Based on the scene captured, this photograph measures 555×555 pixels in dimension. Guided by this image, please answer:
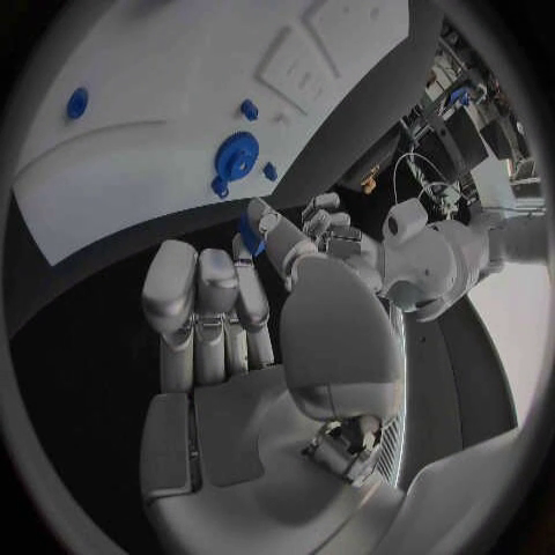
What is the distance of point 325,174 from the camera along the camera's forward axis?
0.441 meters

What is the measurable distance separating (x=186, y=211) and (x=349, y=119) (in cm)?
35.2

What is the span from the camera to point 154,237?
201 mm

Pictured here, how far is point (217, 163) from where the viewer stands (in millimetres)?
162

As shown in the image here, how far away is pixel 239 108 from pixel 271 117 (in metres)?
0.050

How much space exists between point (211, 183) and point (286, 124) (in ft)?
0.410

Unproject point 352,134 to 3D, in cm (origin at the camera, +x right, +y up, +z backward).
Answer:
(20.1, 29.1, -30.6)

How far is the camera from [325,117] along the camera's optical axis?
0.667ft

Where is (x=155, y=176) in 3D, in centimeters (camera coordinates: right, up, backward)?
(-12.3, 8.4, -12.3)

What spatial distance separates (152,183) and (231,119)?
101mm

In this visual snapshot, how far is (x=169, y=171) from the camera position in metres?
0.132

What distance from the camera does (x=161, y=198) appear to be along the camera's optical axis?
0.496 feet

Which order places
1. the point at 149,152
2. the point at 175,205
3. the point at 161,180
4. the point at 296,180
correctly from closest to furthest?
the point at 149,152, the point at 161,180, the point at 175,205, the point at 296,180

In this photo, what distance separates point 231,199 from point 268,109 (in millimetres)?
142

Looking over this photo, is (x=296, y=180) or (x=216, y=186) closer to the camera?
(x=216, y=186)

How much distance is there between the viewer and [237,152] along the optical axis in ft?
0.528

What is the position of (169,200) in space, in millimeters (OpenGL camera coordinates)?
(-131, 78, -164)

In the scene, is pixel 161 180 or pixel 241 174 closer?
pixel 161 180

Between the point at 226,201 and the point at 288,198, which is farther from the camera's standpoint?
the point at 288,198

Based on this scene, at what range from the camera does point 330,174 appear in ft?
1.521

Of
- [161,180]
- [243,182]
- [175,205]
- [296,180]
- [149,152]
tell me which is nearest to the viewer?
[149,152]

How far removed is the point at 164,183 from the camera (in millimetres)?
139

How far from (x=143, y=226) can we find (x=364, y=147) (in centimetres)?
63.0
